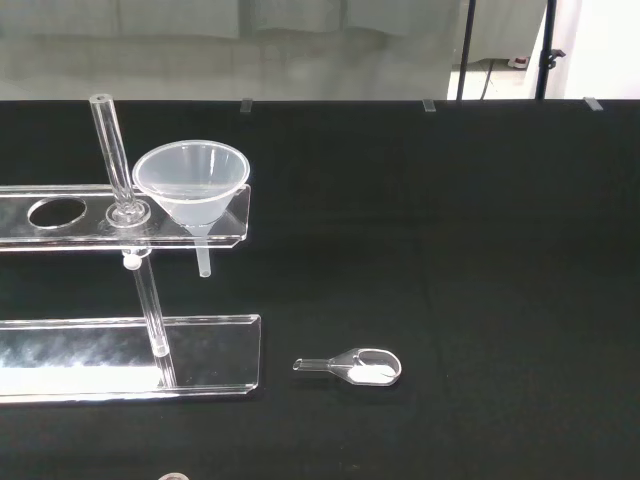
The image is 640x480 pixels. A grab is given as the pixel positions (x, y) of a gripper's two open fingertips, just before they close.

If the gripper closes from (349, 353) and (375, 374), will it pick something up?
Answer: No

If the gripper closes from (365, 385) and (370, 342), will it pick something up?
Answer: Yes

